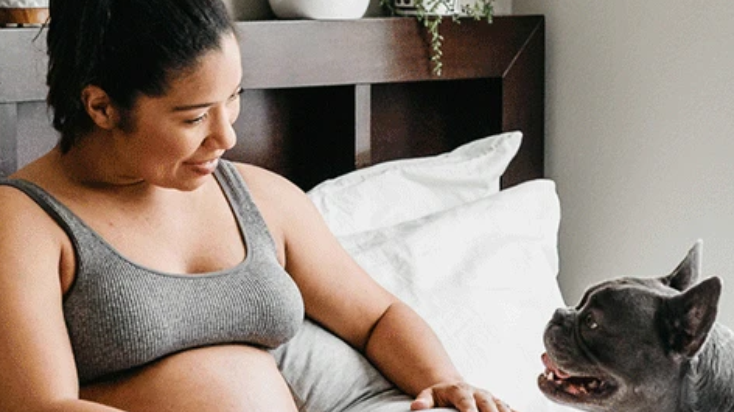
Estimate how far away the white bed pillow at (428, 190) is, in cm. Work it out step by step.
Opposite edges: (307, 196), (523, 137)
Real size ≈ 36.8 cm
Size in pixels = √((523 − 307)² + (196 − 137)²) = 224 px
Focal length ≈ 1770 px
Distance from the camera = focal length × real size / size in pixels = 1770 × 36.8 / 224 = 290.8 cm
